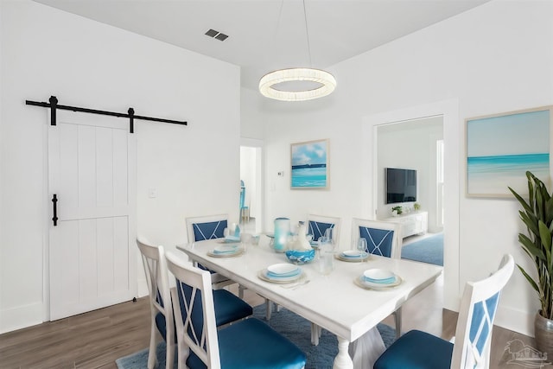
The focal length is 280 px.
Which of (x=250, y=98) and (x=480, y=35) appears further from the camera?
(x=250, y=98)

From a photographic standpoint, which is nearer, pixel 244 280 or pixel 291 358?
pixel 291 358

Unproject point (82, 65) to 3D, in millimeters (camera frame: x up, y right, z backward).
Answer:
(1210, -1968, -2871)

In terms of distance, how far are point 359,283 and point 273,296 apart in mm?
477

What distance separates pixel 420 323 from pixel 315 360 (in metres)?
1.17

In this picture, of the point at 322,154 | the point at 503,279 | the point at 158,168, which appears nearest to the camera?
the point at 503,279

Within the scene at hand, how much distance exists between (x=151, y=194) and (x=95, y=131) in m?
0.87

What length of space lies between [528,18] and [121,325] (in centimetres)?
445

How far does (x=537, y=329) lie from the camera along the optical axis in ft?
6.99

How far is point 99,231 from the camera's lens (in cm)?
296

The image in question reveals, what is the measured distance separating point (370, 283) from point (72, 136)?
9.82ft

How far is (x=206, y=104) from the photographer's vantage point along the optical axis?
380cm

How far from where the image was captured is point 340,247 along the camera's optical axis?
395 centimetres

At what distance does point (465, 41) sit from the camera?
2.73 m

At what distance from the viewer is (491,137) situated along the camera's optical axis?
2.56 meters

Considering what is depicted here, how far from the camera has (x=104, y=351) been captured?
7.19ft

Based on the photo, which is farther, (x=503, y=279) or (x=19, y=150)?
(x=19, y=150)

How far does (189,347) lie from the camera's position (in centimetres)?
147

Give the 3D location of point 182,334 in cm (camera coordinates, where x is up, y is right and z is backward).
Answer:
(-78, -48, -146)

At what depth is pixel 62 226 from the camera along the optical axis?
2.75m

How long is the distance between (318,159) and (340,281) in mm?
2830

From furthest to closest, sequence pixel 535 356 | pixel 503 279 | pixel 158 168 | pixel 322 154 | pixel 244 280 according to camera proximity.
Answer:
pixel 322 154, pixel 158 168, pixel 535 356, pixel 244 280, pixel 503 279

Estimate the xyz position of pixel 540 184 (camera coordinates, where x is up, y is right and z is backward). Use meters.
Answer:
(0.00, 2.08, -2.23)
